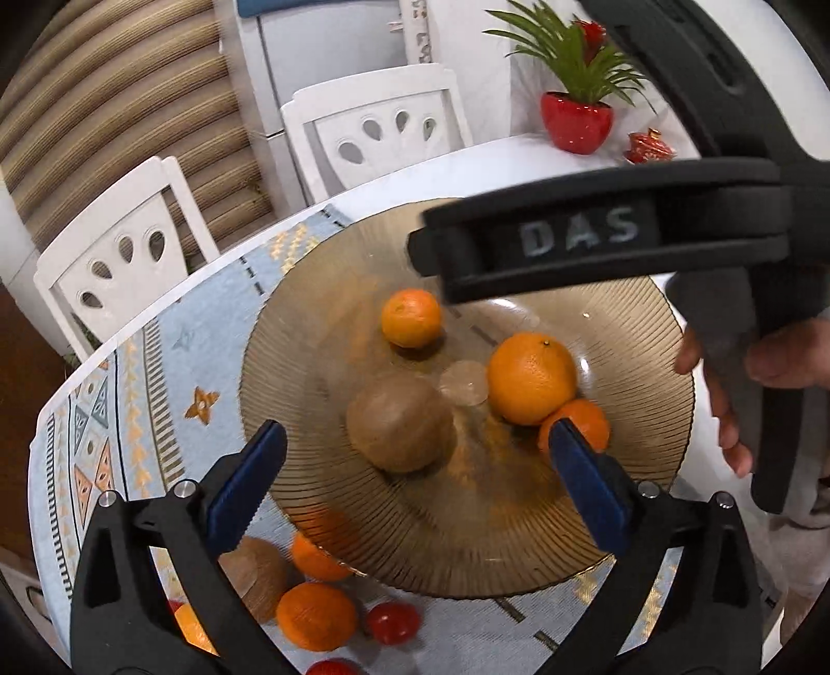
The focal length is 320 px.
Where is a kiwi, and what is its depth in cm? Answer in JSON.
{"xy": [399, 420], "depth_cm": 16.4}
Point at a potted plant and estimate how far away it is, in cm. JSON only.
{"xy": [575, 127], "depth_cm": 45.6}
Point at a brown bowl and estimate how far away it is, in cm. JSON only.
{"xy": [482, 523], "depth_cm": 16.5}
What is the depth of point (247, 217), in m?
1.437
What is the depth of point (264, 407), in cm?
16.4
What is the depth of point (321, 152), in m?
0.473
